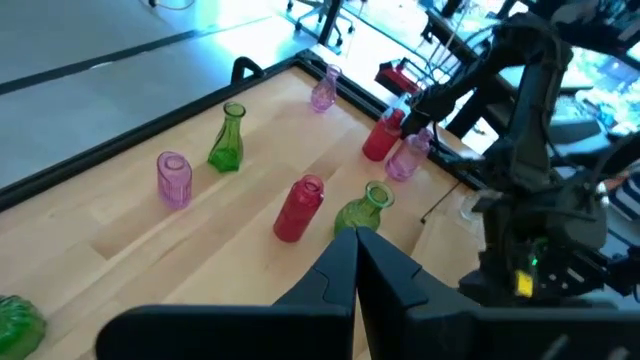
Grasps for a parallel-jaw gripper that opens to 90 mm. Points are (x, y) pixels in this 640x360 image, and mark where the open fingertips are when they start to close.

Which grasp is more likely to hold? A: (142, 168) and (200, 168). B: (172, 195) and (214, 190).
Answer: A

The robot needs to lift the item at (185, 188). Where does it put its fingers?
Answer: [[150, 177], [197, 178]]

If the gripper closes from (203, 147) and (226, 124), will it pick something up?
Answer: No

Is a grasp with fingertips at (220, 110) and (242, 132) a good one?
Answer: Yes

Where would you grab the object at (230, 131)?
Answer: [[215, 110], [247, 133]]

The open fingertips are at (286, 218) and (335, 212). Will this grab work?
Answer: No

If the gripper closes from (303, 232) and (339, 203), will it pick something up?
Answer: No

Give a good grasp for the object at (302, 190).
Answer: [[283, 189], [324, 210]]

